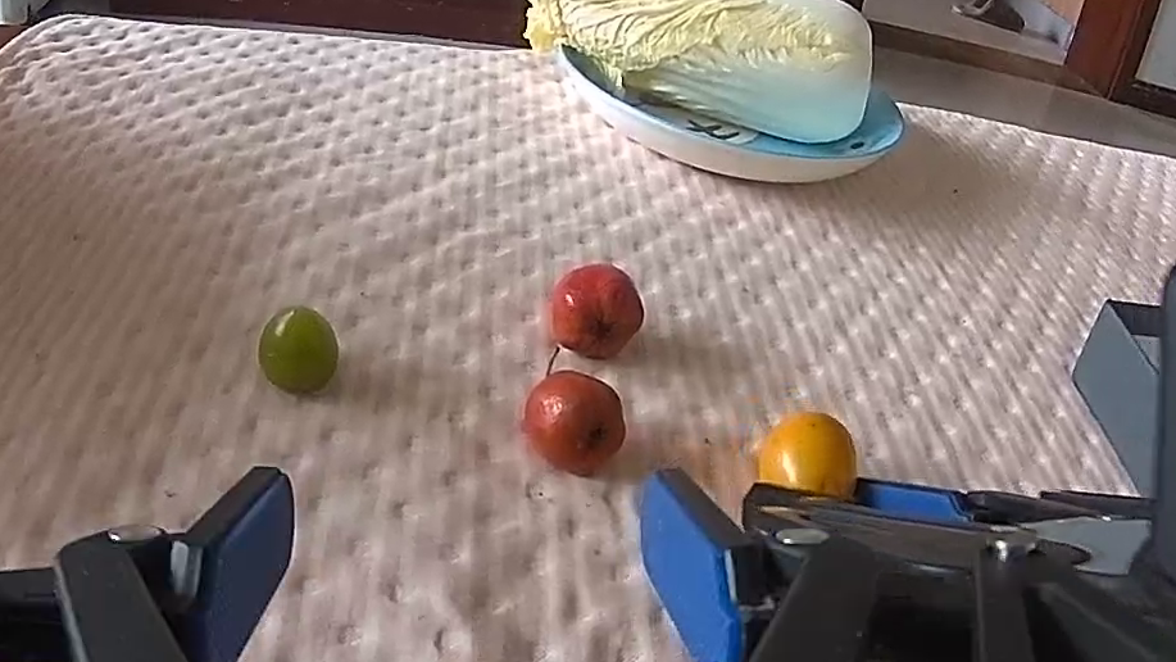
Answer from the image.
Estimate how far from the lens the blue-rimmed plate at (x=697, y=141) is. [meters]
Around 0.456 m.

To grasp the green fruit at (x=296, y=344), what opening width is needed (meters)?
Around 0.026 m.

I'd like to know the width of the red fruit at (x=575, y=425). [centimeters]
Around 3.3 cm.

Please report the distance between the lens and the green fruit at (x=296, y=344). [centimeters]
Around 30.6 cm.

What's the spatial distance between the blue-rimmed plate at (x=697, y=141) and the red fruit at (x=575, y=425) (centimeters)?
Around 21.5 cm.

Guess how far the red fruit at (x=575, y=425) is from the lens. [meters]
Around 0.288 m.

